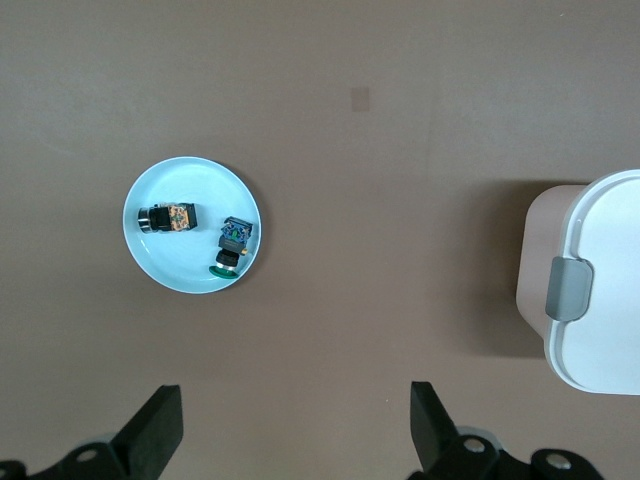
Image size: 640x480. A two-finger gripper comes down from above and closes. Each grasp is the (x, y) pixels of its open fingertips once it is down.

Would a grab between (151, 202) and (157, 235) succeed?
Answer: Yes

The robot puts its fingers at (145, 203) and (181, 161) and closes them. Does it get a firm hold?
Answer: No

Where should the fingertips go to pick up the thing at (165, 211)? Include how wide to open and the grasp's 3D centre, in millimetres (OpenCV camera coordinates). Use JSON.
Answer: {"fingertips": [[168, 195], [174, 235]], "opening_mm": 54, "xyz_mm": [-205, -39, 521]}

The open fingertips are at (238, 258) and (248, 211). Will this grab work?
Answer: No

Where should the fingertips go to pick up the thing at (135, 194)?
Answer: [[210, 257], [227, 292]]

